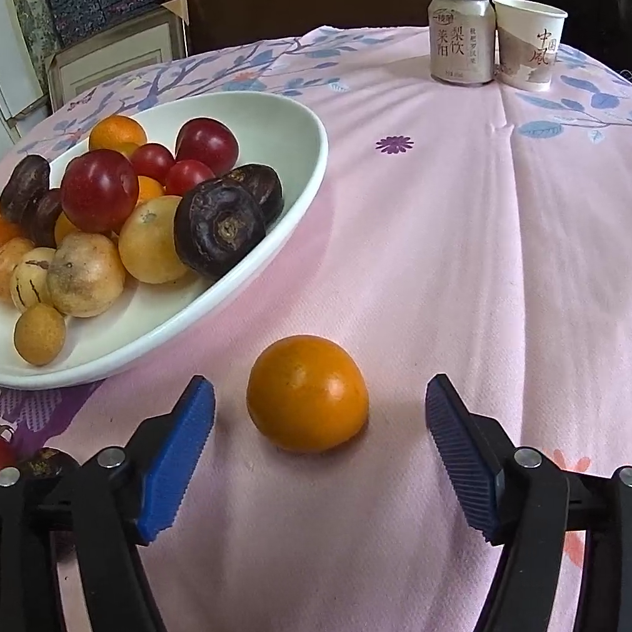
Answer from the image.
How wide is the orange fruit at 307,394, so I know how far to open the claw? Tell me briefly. 3.6 centimeters
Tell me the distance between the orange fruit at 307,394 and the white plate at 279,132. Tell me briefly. ~17.7 centimeters
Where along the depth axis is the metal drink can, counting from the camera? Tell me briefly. It's about 26.3 centimeters away.
